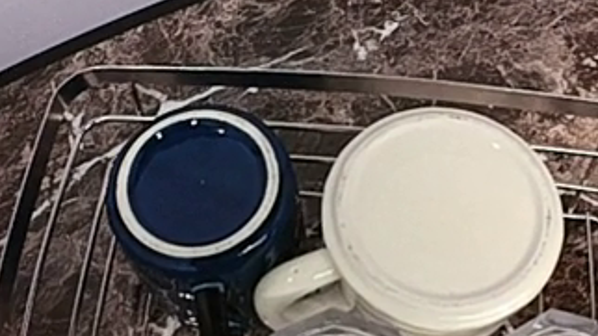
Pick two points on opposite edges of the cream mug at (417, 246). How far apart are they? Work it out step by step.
Physical size ~ 9.1 cm
Endpoints: (326, 189), (518, 309)
Apparent size = sqrt((518 - 326)**2 + (309 - 189)**2) = 226 px
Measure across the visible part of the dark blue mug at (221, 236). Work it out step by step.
Physical size ~ 7.6 cm
Endpoints: (152, 287), (296, 182)
Apparent size = sqrt((296 - 152)**2 + (287 - 182)**2) = 178 px
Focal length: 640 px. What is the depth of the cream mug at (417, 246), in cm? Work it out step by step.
Distance = focal length * physical size / apparent size = 640 * 9.1 / 226 = 25.8 cm
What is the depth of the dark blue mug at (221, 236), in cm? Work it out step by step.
Distance = focal length * physical size / apparent size = 640 * 7.6 / 178 = 27.3 cm
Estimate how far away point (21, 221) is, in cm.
26.1
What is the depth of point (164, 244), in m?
0.249
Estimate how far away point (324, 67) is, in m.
0.422
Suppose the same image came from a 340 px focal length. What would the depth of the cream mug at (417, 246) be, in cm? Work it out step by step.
Distance = focal length * physical size / apparent size = 340 * 9.1 / 226 = 13.7 cm
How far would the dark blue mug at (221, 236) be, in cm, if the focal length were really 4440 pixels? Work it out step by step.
Distance = focal length * physical size / apparent size = 4440 * 7.6 / 178 = 189.6 cm
